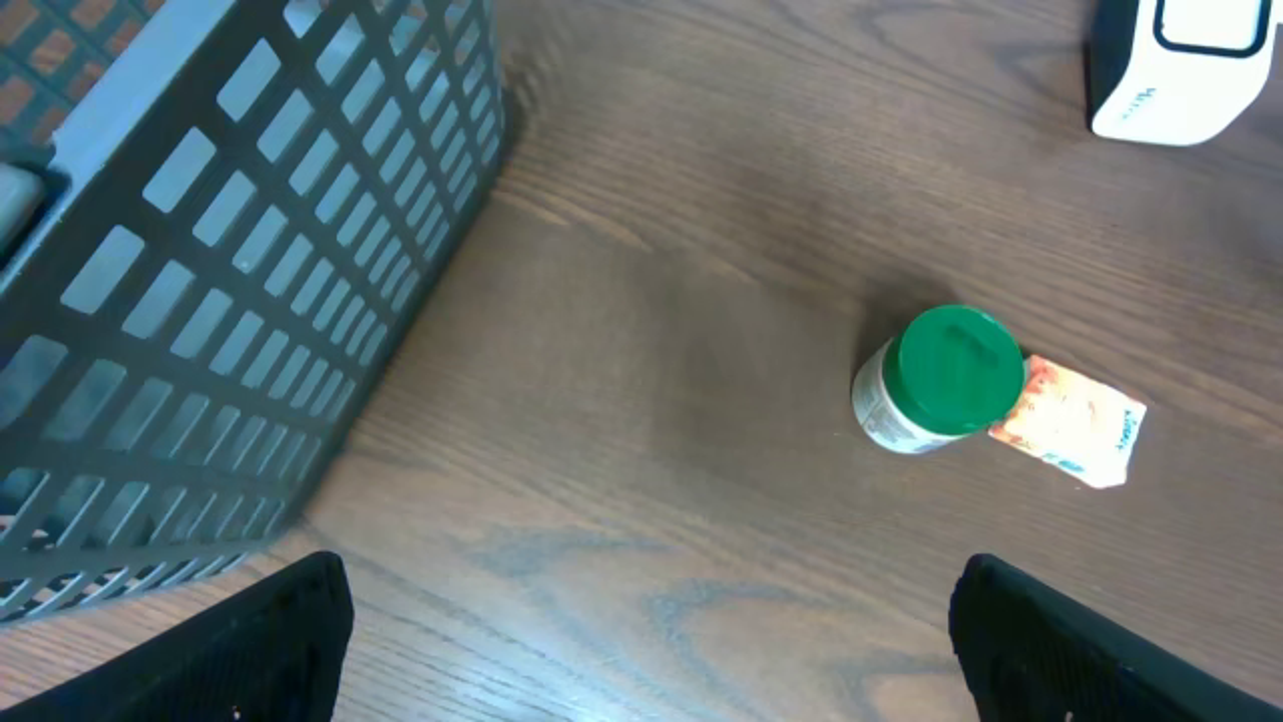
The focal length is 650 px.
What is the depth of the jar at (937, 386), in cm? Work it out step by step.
True size ≈ 9.4 cm
Opposite edges: (876, 440), (1004, 329)
Apparent size = √((1004 - 876)² + (440 - 329)²) = 169 px
Distance from the camera = focal length · true size / apparent size = 650 · 9.4 / 169 = 36.2 cm
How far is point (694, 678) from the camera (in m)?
0.36
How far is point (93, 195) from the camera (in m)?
0.16
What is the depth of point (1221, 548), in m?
0.39
